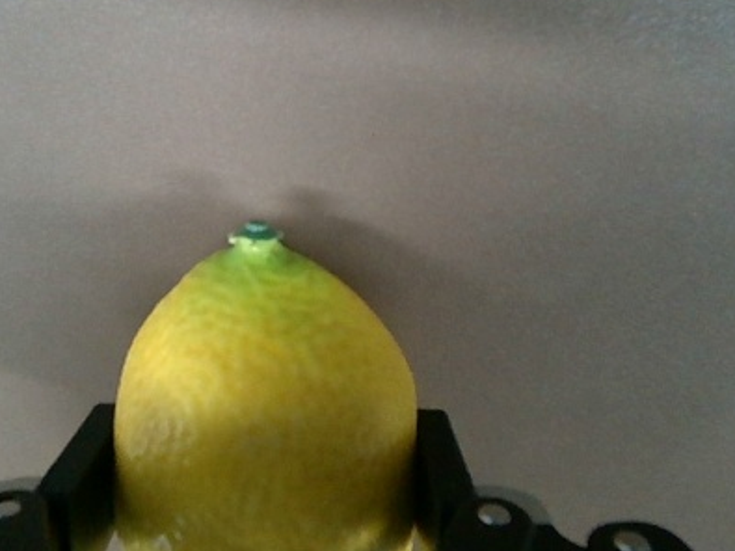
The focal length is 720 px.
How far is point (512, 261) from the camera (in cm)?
16.1
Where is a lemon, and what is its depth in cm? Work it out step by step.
Position in the image: (265, 404)
Edge pixels: (116, 424), (414, 424)
Apparent size = 414 - 116 = 298 px
True size: about 5.4 cm
Depth = focal length * true size / apparent size = 720 * 5.4 / 298 = 13.0 cm
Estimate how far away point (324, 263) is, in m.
0.164
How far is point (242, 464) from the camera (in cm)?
11.7
